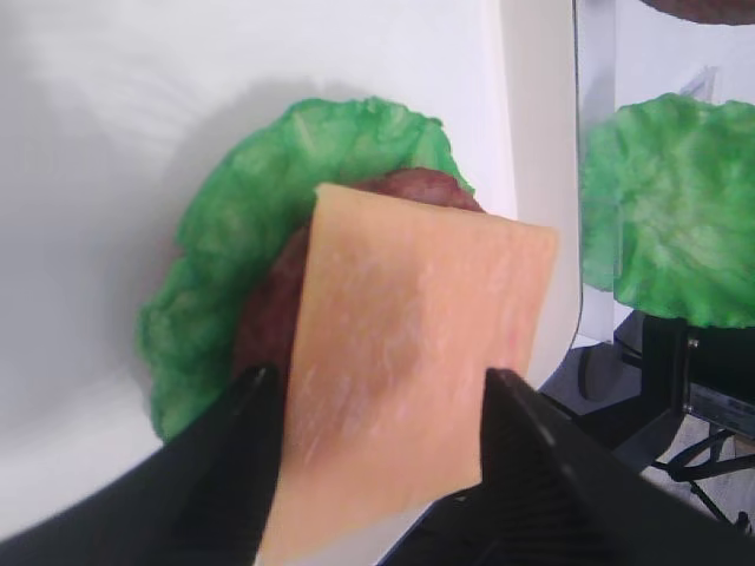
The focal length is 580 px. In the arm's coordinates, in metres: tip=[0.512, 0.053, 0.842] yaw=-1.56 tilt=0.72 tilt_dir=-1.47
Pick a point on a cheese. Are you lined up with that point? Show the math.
Cheese: pixel (414, 354)
Spot straight below the gripper: (352, 371)
Offset right in the picture ≈ 0.017 m
Offset up in the picture ≈ 0.000 m
Picture right, in the arm's axes = (cos(yaw), sin(yaw)) = (cos(-1.56), sin(-1.56)) = (0.011, -1.000)
Picture up, in the arm's axes = (-sin(yaw), cos(yaw)) = (1.000, 0.011)
Move = offset right · picture right + offset up · picture up = 0.017 · (0.011, -1.000) + 0.000 · (1.000, 0.011) = (0.000, -0.017) m
Target = tip + move = (0.512, 0.053) + (0.000, -0.017) = (0.512, 0.036) m
Distance to move = √(0.000² + (-0.017)²) = 0.017 m
Lined up (within 0.02 m)? 0.017 < 0.02, so yes
